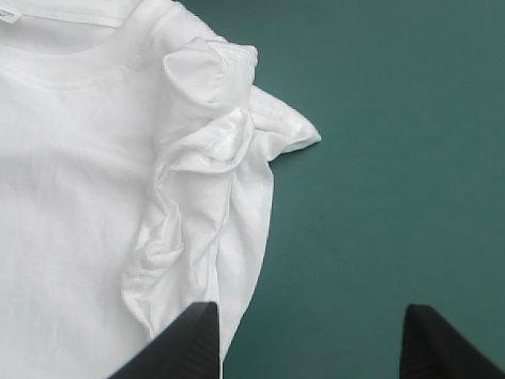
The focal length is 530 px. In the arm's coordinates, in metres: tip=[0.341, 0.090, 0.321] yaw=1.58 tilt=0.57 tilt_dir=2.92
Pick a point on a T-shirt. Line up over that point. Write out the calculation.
T-shirt: at (122, 135)
Where the gripper would land: (253, 316)
Gap right in the image ≈ -0.093 m
Gap up in the image ≈ 0.117 m
Image right, in the arm's axes = (cos(yaw), sin(yaw)) = (cos(1.58), sin(1.58)) = (-0.009, 1.000)
Image up, in the arm's axes = (-sin(yaw), cos(yaw)) = (-1.000, -0.009)
Move = gap right × image right + gap up × image up = -0.093 × (-0.009, 1.000) + 0.117 × (-1.000, -0.009) = (-0.116, -0.094) m
Target = tip + move = (0.341, 0.090) + (-0.116, -0.094) = (0.225, -0.004) m
Distance to move = √((-0.116)² + (-0.094)²) = 0.149 m
Lined up before the move (within 0.02 m)? 0.149 ≥ 0.02, so no
